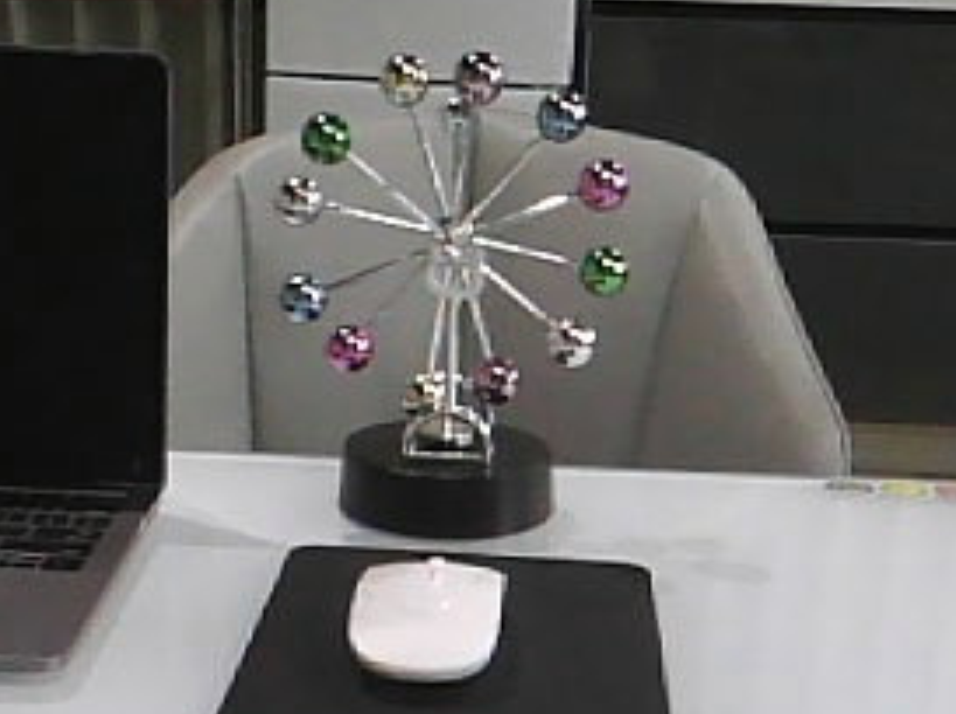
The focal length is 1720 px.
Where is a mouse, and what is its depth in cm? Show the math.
Location: (432, 624)
Endpoints: (348, 619), (502, 619)
Apparent size = 502 − 348 = 154 px
Real size ≈ 5.9 cm
Depth = focal length × real size / apparent size = 1720 × 5.9 / 154 = 65.9 cm
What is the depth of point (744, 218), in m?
1.036
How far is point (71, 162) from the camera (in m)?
0.804
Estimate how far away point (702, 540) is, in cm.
81.7
